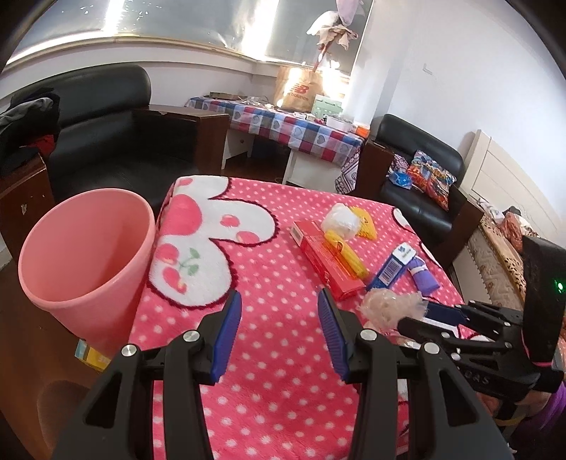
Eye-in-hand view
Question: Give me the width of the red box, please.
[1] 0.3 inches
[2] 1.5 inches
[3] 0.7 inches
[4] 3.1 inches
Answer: 2

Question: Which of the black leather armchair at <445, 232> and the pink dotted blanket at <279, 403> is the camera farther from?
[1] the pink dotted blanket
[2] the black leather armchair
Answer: 2

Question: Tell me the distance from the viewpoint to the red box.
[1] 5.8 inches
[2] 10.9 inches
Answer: 2

